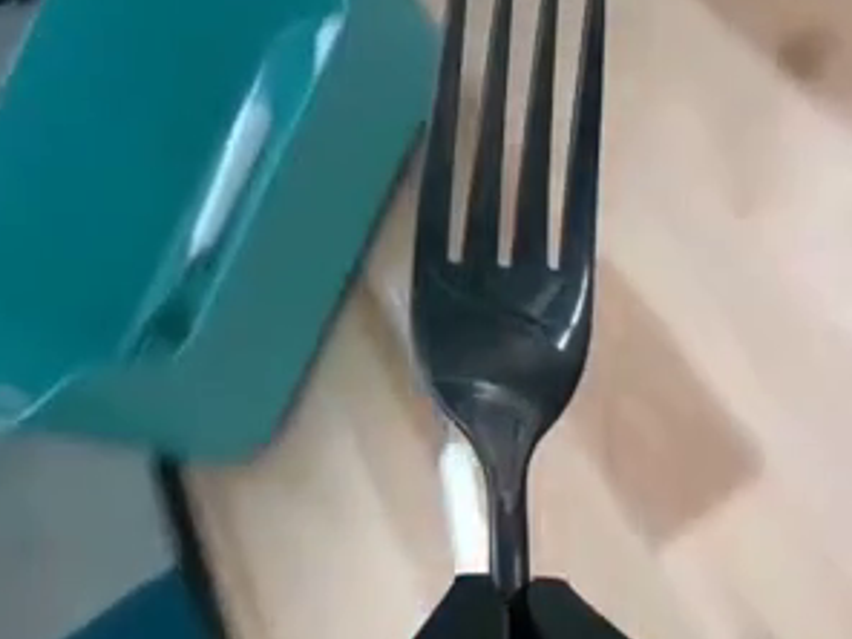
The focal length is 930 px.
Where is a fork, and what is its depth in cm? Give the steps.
Position in the image: (502, 312)
Opposite edges: (417, 259), (595, 272)
Span in the image = √((595 - 417)² + (272 - 259)²) = 178 px
True span ≈ 2.3 cm
Distance from the camera = focal length × true span / span in the image = 930 × 2.3 / 178 = 12.0 cm
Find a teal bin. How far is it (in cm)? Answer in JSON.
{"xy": [208, 113], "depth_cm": 50.4}
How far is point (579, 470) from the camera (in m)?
0.334
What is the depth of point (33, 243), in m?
0.472
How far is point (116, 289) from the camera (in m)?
0.506
